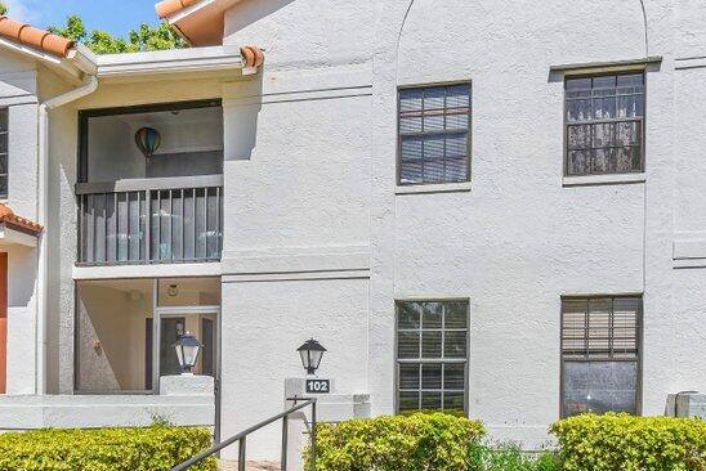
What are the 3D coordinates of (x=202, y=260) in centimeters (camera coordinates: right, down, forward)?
(-234, 36, 1266)

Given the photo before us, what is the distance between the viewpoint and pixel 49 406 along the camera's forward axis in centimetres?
1048

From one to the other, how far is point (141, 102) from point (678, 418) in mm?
8846

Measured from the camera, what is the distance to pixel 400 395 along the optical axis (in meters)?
11.6

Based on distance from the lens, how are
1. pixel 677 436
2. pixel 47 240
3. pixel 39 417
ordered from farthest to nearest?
pixel 47 240
pixel 39 417
pixel 677 436

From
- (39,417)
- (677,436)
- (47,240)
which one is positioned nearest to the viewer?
(677,436)

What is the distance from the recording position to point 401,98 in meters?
11.7

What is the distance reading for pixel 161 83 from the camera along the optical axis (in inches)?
494

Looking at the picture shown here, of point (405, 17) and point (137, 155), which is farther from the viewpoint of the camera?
point (137, 155)

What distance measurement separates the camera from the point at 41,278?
12260mm

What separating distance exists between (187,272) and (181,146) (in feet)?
8.37

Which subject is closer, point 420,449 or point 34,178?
point 420,449

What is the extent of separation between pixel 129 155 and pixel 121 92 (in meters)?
1.48

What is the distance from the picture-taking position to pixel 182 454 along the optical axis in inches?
344

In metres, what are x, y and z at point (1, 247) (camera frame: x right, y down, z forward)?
(-5.23, 0.16, 12.01)

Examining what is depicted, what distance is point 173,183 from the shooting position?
41.8 ft

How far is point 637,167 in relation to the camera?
1100 centimetres

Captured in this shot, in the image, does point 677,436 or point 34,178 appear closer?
point 677,436

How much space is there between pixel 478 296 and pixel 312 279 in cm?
237

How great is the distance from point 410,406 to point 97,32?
17240 millimetres

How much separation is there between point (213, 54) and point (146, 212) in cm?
282

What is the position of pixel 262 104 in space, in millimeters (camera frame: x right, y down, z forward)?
(-1373, -1972, 12100)

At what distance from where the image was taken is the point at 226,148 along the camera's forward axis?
12.3m
